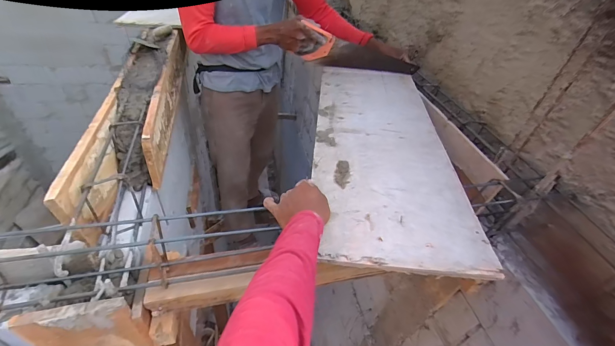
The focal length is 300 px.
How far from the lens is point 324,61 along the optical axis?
1.036 metres

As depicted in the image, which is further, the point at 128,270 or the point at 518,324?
the point at 518,324

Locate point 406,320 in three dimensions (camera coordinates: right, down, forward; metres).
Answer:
(0.394, 0.590, 1.179)

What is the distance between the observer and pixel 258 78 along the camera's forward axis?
114.1 cm

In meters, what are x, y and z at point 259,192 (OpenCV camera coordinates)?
(-0.303, 0.125, 1.870)

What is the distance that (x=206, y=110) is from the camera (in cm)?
116.3

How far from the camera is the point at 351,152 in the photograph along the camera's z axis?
684 mm

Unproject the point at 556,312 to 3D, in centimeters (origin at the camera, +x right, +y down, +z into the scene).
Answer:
(51.3, 28.8, 61.0)

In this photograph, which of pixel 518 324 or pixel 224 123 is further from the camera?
pixel 224 123

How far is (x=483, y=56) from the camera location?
89.5 centimetres

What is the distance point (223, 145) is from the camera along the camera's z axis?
4.095 feet

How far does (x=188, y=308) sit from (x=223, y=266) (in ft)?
0.337

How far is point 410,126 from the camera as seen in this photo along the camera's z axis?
790 millimetres

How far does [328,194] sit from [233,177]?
2.783ft

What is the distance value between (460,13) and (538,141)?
1.642 ft

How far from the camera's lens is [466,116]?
912 millimetres

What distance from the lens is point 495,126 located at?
87.1 cm

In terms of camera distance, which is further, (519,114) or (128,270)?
(519,114)

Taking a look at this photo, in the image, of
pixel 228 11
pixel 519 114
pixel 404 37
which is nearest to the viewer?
pixel 519 114

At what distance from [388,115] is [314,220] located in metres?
0.492

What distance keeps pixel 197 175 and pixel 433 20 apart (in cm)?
127.6

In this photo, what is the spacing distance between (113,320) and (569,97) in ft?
3.445

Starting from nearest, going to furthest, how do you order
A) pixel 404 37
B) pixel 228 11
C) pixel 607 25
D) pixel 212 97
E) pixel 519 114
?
pixel 607 25
pixel 519 114
pixel 228 11
pixel 212 97
pixel 404 37
